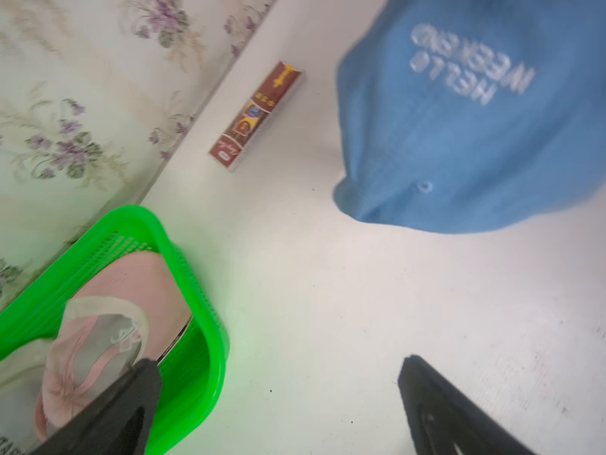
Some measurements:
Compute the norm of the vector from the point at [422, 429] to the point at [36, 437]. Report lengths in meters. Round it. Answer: approximately 0.52 m
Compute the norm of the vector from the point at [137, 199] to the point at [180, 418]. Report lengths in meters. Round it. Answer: approximately 0.36 m
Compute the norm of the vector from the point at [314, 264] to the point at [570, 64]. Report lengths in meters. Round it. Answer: approximately 0.29 m
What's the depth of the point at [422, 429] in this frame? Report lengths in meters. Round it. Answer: approximately 0.09 m
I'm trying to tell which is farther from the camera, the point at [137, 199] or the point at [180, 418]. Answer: the point at [137, 199]
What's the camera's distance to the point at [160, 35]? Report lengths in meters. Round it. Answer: approximately 0.36 m
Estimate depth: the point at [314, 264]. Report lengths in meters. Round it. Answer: approximately 0.35 m
